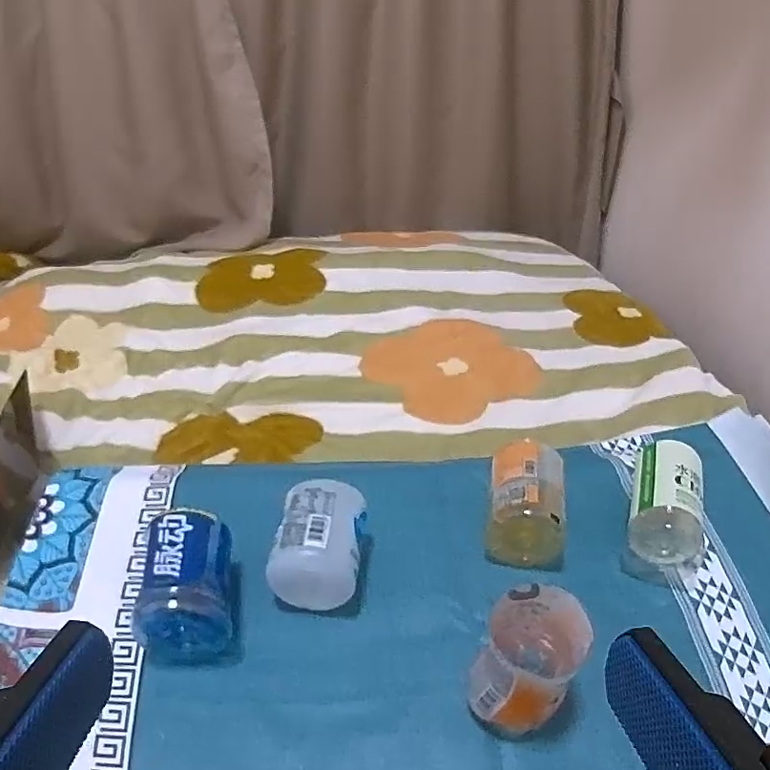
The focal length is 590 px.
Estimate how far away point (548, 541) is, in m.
0.400
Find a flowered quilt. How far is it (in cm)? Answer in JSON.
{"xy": [271, 354], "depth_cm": 95.7}
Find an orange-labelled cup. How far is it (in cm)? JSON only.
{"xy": [525, 665], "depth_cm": 28.2}
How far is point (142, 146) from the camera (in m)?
1.160
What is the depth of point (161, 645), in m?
0.346
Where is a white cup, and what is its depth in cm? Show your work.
Position in the image: (318, 544)
Opposite edges: (308, 612), (321, 478)
Apparent span = sqrt((321 - 308)^2 + (612 - 478)^2) = 135 px
True span ≈ 9.1 cm
Distance from the camera = focal length * true span / apparent span = 590 * 9.1 / 135 = 39.8 cm
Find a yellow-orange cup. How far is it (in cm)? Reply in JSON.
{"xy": [525, 501], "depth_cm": 39.5}
